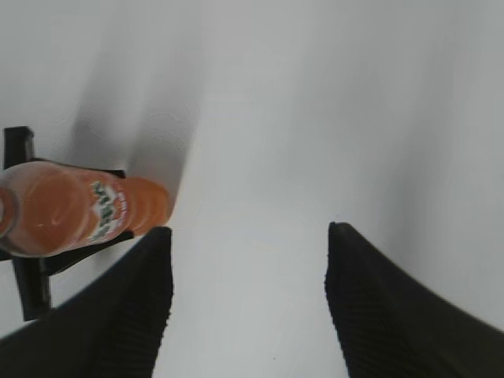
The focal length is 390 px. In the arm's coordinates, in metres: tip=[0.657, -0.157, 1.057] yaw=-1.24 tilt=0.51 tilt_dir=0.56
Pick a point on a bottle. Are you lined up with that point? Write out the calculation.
Bottle: at (72, 209)
Where the gripper would land: (278, 219)
Error right in the image ≈ -0.117 m
Error up in the image ≈ 0.014 m
Image right, in the arm's axes = (cos(yaw), sin(yaw)) = (cos(-1.24), sin(-1.24)) = (0.325, -0.946)
Image up, in the arm's axes = (-sin(yaw), cos(yaw)) = (0.946, 0.325)
Move = error right * image right + error up * image up = -0.117 * (0.325, -0.946) + 0.014 * (0.946, 0.325) = (-0.025, 0.115) m
Goal = tip + move = (0.657, -0.157) + (-0.025, 0.115) = (0.632, -0.042) m
Distance to move = sqrt((-0.025)^2 + 0.115^2) = 0.118 m
Lined up (within 0.02 m)? 0.118 >= 0.02, so no
